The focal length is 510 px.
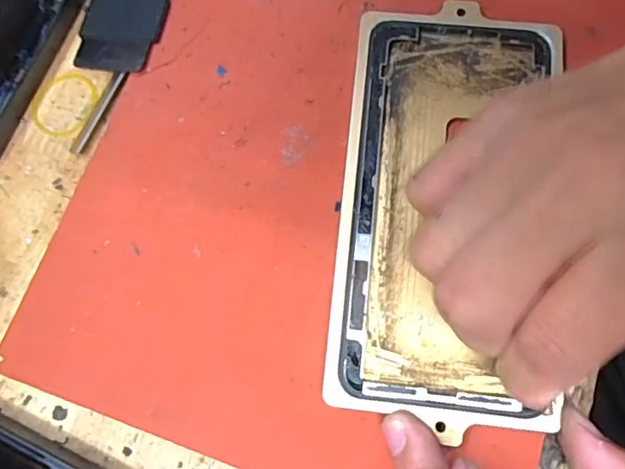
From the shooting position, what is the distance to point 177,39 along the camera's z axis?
230 millimetres

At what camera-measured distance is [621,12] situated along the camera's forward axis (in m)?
0.226

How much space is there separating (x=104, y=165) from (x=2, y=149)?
4.8cm

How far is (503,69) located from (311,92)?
8.3 cm

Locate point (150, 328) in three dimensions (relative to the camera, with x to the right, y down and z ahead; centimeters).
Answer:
(-6.3, 3.6, 19.8)

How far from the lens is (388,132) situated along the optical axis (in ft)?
0.703

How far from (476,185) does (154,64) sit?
151 millimetres

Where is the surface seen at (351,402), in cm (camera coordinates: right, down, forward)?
(1.4, 6.0, 18.5)

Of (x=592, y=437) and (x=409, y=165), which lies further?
(x=409, y=165)

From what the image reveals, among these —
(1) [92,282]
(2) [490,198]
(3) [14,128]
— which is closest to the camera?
(2) [490,198]

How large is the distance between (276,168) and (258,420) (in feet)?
0.327

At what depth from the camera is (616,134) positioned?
13.7cm

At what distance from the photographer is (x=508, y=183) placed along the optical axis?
0.149 metres

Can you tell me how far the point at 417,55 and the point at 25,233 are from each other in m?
0.182

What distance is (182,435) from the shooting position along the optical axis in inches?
7.48

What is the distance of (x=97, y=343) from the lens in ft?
0.645

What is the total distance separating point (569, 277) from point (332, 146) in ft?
0.363

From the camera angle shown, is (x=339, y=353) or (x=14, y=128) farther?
(x=14, y=128)

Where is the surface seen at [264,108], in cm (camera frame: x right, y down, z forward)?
(-2.1, -5.4, 22.2)

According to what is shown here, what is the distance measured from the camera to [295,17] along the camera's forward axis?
0.759 feet

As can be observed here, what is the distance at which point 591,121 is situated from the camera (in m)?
0.143

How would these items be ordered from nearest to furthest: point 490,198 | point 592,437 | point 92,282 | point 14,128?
point 490,198, point 592,437, point 92,282, point 14,128
